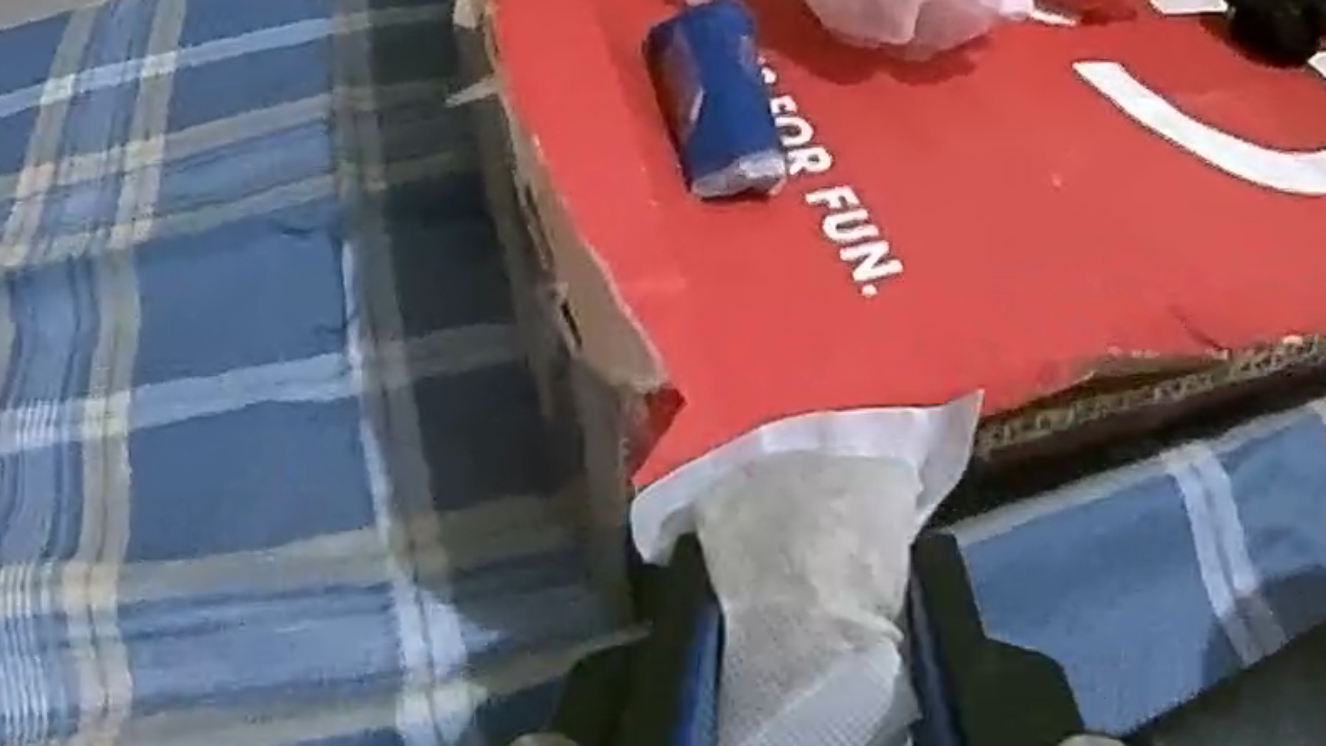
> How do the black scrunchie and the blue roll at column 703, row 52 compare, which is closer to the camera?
the blue roll
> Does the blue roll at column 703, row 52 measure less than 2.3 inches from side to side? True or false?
true
